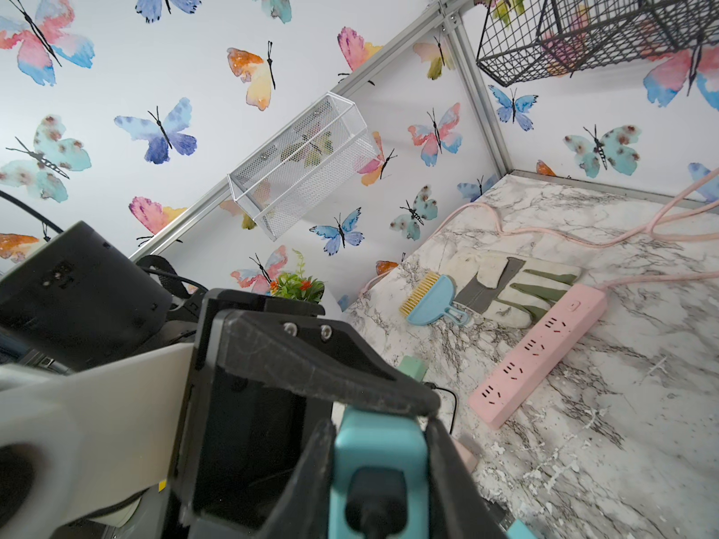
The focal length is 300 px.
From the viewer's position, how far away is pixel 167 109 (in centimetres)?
60.5

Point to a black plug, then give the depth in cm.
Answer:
[375,505], 6.5 cm

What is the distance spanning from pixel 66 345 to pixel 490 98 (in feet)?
2.741

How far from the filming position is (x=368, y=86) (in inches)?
26.52

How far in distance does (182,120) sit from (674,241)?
2.821ft

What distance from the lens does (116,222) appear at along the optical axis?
0.654m

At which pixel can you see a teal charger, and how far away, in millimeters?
[379, 448], 75 millimeters

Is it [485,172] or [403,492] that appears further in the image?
[485,172]

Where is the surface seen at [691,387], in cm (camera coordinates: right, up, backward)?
(34.7, -11.5, -30.0)

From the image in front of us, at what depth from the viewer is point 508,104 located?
26.52 inches

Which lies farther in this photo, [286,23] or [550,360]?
[286,23]

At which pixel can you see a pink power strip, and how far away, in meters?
(540,355), 0.386 meters

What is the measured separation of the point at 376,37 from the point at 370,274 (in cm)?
51.7

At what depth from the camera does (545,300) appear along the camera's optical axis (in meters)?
0.456

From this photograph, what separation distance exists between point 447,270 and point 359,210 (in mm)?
272

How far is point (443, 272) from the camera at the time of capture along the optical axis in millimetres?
651

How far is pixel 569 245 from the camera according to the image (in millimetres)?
509

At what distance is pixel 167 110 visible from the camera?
23.86 inches

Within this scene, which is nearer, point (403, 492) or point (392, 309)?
point (403, 492)

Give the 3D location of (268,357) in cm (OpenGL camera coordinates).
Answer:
(-2.9, -2.7, -9.9)
